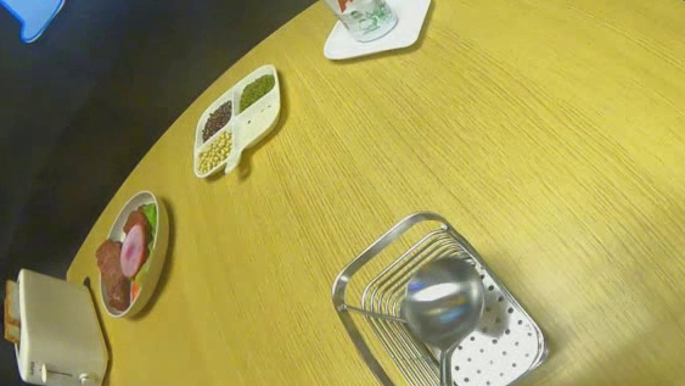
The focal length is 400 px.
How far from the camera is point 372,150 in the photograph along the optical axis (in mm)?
392

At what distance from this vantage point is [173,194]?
59.1 cm

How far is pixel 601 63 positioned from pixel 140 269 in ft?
2.010

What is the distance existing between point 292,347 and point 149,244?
0.310m

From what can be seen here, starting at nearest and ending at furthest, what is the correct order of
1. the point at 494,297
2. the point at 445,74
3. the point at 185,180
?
1. the point at 494,297
2. the point at 445,74
3. the point at 185,180

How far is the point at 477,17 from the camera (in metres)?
0.430

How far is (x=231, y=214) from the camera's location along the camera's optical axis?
0.469 m

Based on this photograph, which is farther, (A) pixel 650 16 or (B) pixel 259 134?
(B) pixel 259 134

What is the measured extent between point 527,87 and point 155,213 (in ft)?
1.661

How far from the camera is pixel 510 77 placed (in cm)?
34.9

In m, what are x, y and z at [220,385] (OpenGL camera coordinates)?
(-0.139, -0.213, -0.353)

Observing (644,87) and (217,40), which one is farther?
(217,40)

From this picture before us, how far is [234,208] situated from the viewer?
0.472 meters

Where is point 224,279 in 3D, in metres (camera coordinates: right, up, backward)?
(-0.134, -0.102, -0.420)

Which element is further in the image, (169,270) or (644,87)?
(169,270)

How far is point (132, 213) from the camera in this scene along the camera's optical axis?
600mm

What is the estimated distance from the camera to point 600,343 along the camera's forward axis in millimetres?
192

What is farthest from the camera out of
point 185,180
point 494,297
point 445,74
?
point 185,180

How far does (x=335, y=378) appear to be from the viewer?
0.288 m

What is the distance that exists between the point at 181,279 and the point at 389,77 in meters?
0.372

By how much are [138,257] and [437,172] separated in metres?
0.430

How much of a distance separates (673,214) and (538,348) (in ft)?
0.477

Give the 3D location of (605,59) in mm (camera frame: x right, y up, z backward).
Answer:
(234, 160, -301)
